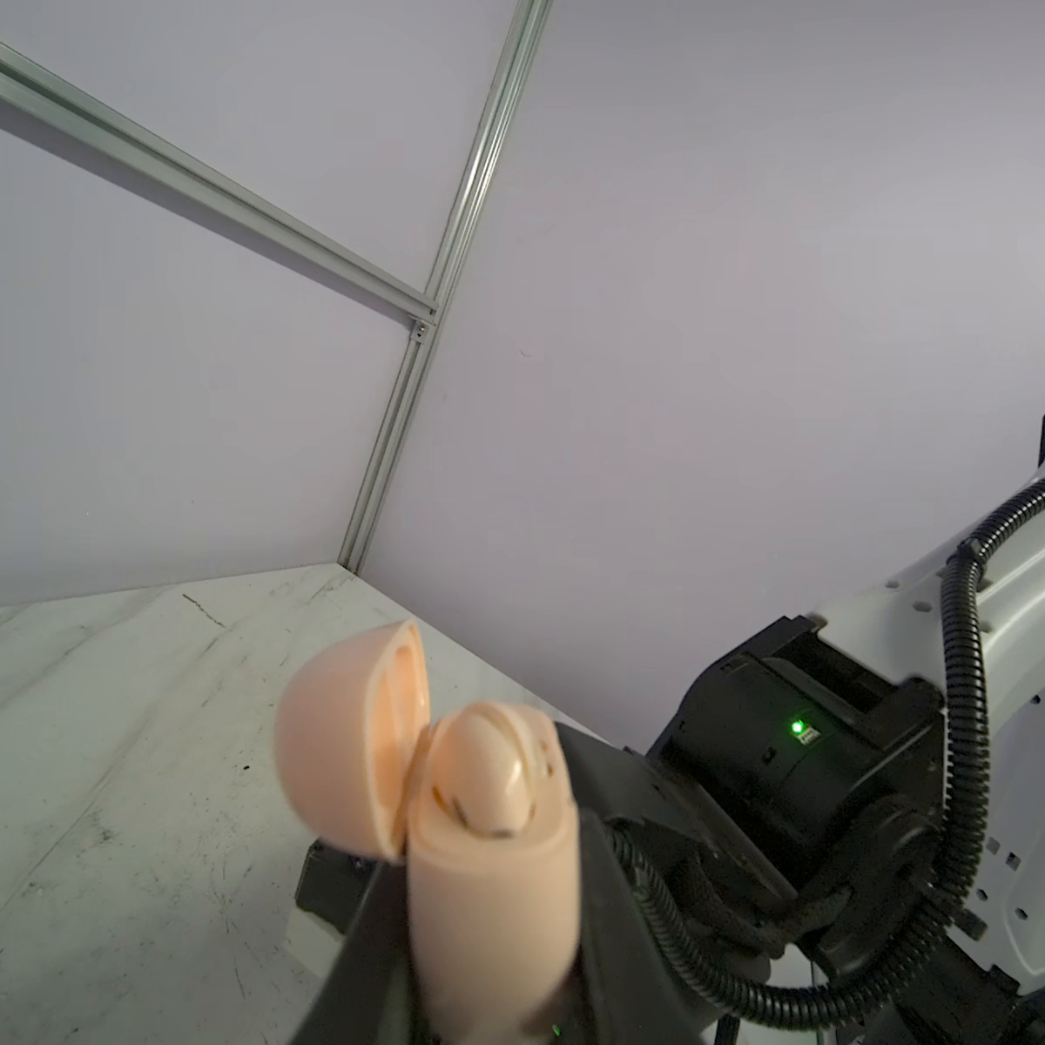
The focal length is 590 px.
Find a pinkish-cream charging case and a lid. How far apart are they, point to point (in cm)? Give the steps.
Pinkish-cream charging case: pixel (448, 799), depth: about 7.3 cm
Lid: pixel (355, 698), depth: about 7.7 cm
Difference in the image plane: about 1.7 cm
Depth difference = 7.7 - 7.3 = 0.4 cm
Distance = sqrt(difference in the image plane^2 + depth difference^2) = sqrt(1.7^2 + 0.4^2) = 1.7 cm
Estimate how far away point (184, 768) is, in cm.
43.5
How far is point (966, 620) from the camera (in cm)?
21.0
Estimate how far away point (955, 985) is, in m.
0.361
